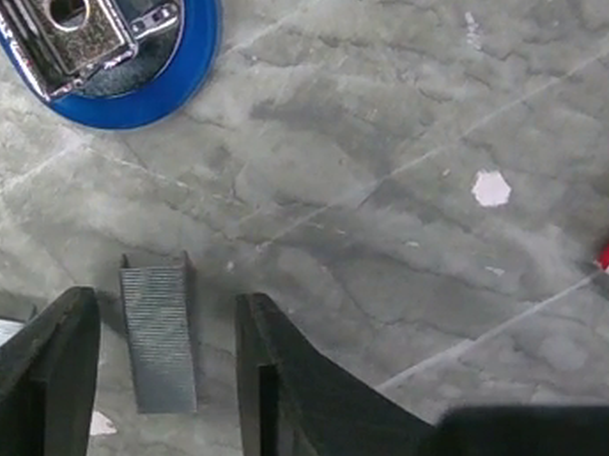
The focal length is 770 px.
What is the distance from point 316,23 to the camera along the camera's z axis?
0.136m

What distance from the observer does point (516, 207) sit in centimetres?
15.2

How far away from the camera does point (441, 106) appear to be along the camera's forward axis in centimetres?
14.4

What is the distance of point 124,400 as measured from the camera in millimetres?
161

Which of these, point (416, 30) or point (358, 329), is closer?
point (416, 30)

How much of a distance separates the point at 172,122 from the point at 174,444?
0.072 meters

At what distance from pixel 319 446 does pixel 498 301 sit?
0.097m

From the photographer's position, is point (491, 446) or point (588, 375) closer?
point (491, 446)

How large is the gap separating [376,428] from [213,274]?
0.252 ft

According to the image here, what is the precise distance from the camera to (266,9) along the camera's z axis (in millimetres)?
134

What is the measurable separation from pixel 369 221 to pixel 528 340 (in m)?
0.042

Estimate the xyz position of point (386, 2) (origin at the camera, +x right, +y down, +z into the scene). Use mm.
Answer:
(14, -39, 136)

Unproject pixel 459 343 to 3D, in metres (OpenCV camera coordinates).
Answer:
(0.031, 0.023, 0.163)

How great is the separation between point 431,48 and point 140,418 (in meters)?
0.096

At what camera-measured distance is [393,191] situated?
0.149 meters

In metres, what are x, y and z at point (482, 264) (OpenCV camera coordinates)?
(0.034, 0.007, 0.156)

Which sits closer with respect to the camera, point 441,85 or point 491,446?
point 491,446

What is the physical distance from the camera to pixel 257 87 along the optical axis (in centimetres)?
13.9

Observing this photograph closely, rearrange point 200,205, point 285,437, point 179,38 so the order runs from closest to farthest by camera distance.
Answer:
point 285,437, point 179,38, point 200,205

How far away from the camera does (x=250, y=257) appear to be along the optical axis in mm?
151

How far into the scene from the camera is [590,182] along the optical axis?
152 millimetres

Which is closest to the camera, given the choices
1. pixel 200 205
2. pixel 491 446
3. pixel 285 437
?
pixel 491 446

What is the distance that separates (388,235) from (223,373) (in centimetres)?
4.5
